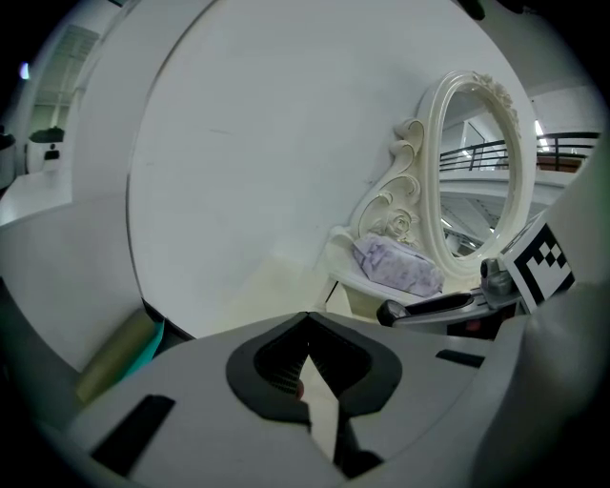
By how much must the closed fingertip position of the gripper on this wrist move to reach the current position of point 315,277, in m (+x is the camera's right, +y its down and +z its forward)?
(0.015, 0.028, 0.221)

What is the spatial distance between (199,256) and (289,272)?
300 mm

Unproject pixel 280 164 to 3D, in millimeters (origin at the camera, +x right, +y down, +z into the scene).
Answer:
(-56, -174, 293)

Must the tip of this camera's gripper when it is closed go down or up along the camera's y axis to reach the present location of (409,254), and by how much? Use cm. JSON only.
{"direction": "up", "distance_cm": 3.5}

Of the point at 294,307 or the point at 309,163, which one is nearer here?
the point at 294,307

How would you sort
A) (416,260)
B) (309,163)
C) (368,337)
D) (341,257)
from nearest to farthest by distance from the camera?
(368,337)
(416,260)
(341,257)
(309,163)

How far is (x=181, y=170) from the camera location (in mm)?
305

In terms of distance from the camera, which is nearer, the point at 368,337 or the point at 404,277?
the point at 368,337

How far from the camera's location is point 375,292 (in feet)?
0.614

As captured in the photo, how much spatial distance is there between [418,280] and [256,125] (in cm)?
45.2

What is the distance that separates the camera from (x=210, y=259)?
1.259 feet

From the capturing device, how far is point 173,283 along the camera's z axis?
439mm

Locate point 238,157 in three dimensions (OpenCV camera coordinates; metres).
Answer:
(-0.158, -0.201, 0.291)

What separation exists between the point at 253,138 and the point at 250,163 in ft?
0.193

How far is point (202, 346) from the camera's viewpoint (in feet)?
0.180

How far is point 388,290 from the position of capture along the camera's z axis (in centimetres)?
19.7

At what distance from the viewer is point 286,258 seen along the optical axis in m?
0.361

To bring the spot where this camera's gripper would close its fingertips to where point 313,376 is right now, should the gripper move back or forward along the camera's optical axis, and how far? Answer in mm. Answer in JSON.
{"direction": "forward", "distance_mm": 22}

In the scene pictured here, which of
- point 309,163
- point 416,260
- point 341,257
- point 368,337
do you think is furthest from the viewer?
point 309,163

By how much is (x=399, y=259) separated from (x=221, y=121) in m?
0.480

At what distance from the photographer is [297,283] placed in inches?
11.36

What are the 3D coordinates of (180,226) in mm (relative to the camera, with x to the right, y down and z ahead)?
(-385, -52, 359)

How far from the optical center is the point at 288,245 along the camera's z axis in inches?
13.79

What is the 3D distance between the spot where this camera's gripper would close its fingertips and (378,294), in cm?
12.4

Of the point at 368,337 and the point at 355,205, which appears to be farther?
the point at 355,205

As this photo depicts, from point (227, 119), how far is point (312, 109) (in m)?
0.206

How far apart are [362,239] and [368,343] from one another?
22.2 centimetres
